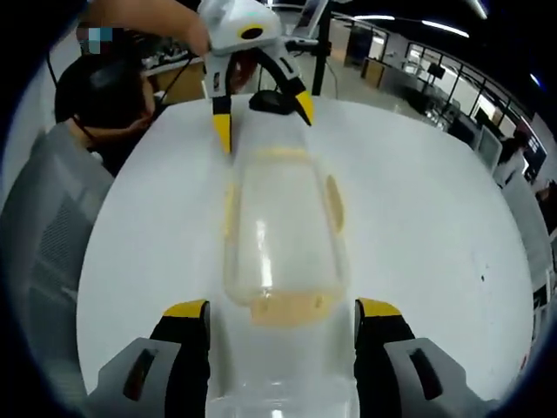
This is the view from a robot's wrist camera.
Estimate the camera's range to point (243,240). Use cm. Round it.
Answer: Maybe 17 centimeters.
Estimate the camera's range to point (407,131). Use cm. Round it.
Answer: Maybe 36 centimeters.
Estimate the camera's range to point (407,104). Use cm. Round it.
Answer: Maybe 282 centimeters.
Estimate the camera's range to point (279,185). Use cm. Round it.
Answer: Maybe 21 centimeters.
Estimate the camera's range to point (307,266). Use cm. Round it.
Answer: Maybe 16 centimeters.
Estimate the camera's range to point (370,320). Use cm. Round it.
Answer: Maybe 8 centimeters.
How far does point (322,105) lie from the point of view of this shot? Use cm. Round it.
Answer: It's roughly 37 centimeters from the lens.
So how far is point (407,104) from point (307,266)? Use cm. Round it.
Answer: Estimated: 456 centimeters.
